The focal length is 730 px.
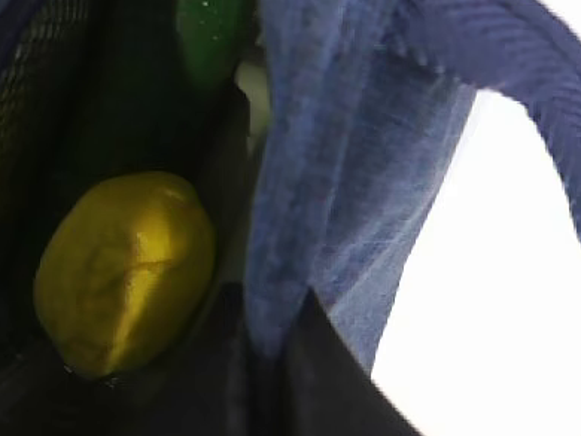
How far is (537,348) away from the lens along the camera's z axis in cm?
30.9

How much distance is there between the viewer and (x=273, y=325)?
0.10 m

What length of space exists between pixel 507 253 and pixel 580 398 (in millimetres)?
66

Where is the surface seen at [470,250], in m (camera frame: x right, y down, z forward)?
(0.075, 0.013, 0.308)

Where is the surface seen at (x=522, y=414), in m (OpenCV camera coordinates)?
(0.096, 0.081, 0.313)

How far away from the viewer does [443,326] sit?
313 mm

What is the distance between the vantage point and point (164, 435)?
77 millimetres

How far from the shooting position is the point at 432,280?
1.023ft

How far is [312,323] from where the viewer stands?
0.334 feet

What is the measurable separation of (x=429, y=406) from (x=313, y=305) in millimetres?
228

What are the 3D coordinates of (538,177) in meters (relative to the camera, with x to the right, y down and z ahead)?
(0.100, -0.016, 0.300)

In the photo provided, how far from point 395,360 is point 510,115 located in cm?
11.4

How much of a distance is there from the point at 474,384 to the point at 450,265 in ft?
0.17

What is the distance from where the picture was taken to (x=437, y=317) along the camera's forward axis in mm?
313

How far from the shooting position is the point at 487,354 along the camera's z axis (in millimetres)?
312

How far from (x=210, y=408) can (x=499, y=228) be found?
0.24 m

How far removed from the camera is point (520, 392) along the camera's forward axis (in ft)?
1.02
